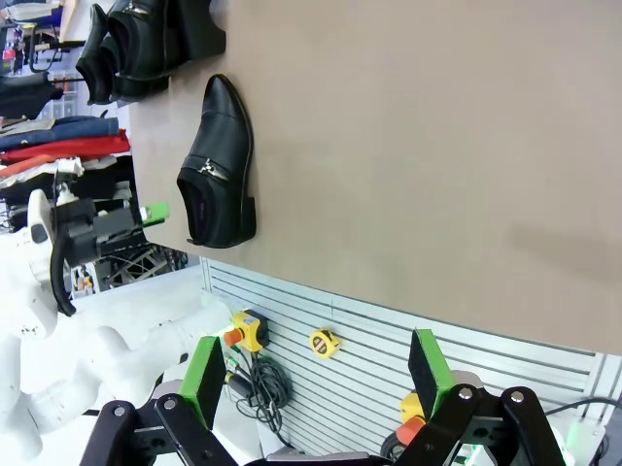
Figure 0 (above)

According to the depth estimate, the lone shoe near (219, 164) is 48.9 centimetres from the camera.
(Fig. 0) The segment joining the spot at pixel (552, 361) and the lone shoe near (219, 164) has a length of 55.4 centimetres.
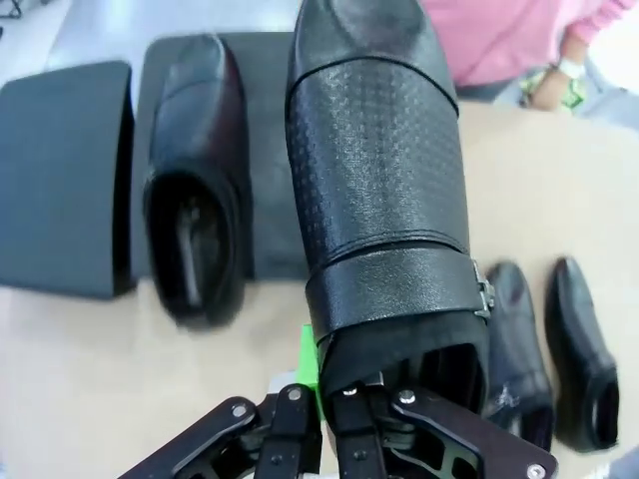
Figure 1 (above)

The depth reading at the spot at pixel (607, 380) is 31.8 centimetres.
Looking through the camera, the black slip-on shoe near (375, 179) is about 12.6 centimetres away.
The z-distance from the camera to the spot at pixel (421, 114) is 13.5 centimetres.
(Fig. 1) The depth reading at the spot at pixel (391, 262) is 10.4 centimetres.
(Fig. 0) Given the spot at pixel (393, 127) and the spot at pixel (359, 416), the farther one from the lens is the spot at pixel (359, 416).
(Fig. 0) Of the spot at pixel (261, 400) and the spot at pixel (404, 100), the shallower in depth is the spot at pixel (404, 100).
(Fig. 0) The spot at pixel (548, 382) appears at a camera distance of 39.4 centimetres.
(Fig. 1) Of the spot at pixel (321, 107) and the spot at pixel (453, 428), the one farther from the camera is the spot at pixel (321, 107).
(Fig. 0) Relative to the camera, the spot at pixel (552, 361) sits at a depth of 38.8 centimetres.
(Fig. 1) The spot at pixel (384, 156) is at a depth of 12.8 centimetres.
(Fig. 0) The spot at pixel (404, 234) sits 37.3 centimetres from the camera.
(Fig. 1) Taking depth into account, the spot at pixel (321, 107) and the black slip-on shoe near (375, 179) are 3.8 centimetres apart.
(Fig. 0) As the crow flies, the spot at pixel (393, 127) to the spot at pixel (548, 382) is 41.3 centimetres.
